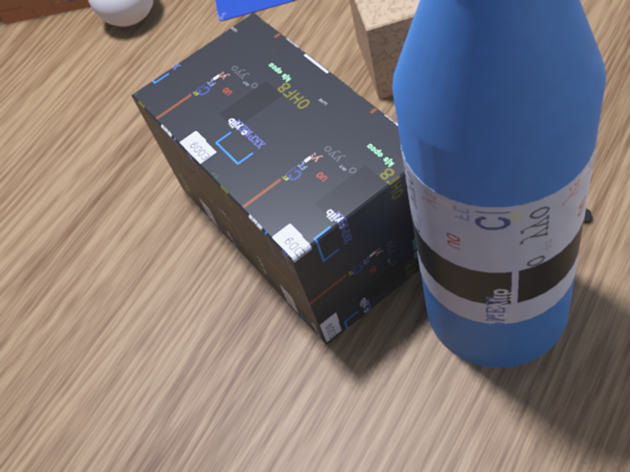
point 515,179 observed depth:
8.6 inches
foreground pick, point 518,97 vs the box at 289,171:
point 518,97
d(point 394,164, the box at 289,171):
1.6 inches
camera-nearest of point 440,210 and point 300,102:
point 440,210
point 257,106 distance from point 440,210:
4.6 inches
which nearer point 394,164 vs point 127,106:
point 394,164
